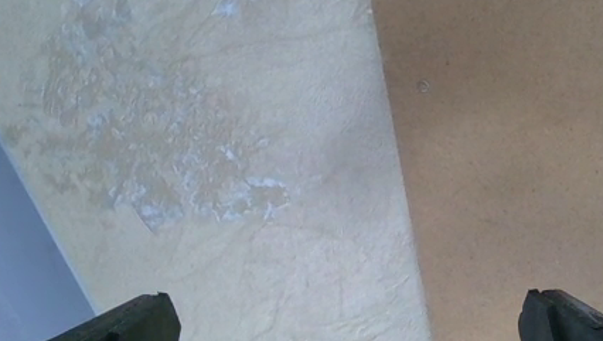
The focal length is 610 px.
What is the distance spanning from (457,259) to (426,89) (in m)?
0.06

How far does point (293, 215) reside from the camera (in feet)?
0.80

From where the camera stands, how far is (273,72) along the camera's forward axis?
22.9cm

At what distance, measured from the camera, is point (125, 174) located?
270mm

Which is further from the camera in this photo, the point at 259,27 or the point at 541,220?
the point at 259,27

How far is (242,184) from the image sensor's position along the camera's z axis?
0.815 ft

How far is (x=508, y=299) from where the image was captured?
0.22 meters

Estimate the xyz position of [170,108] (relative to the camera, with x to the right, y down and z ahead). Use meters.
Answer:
(-0.051, -0.024, 0.251)

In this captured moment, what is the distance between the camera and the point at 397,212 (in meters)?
0.23

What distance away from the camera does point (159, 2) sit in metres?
0.24

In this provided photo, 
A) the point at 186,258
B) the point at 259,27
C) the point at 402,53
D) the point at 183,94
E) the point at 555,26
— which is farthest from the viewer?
the point at 186,258

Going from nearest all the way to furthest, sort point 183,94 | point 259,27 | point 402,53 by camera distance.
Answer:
point 402,53 → point 259,27 → point 183,94

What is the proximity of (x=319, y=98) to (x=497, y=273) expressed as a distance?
92 millimetres

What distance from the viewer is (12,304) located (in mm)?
319

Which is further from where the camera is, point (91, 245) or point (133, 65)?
point (91, 245)

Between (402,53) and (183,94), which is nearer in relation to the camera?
(402,53)

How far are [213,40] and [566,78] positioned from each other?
0.13m

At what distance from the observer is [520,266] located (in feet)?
0.69

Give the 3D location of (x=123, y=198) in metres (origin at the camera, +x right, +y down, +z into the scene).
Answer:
(-0.075, 0.013, 0.274)

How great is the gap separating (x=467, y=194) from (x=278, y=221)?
3.07 inches

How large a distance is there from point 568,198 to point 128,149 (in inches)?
6.94

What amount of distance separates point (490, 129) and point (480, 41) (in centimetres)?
2.9

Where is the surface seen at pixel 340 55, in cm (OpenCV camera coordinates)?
(1.4, -4.0, 21.7)
